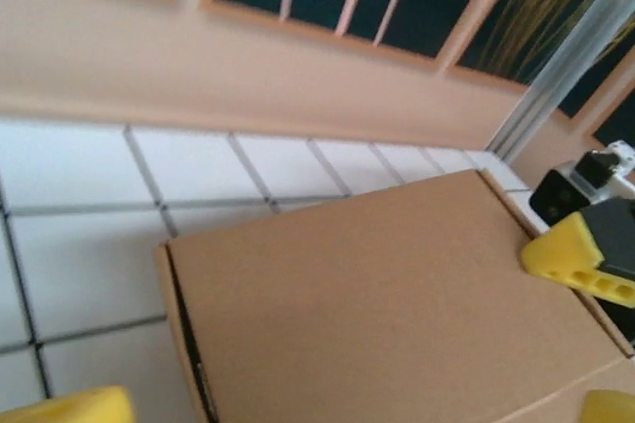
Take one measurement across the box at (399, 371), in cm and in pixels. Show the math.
Physical size ≈ 19.9 cm
Edges: (199, 416), (600, 326)
Size in the image = √((600 - 199)² + (416 - 326)²) = 411 px
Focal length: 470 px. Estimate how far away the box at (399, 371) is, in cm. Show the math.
Distance from the camera = focal length · physical size / size in the image = 470 · 19.9 / 411 = 22.8 cm
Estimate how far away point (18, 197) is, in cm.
30.9
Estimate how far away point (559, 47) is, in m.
0.735
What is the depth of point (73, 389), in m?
0.242
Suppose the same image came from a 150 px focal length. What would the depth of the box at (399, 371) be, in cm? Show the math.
Distance from the camera = focal length · physical size / size in the image = 150 · 19.9 / 411 = 7.3 cm
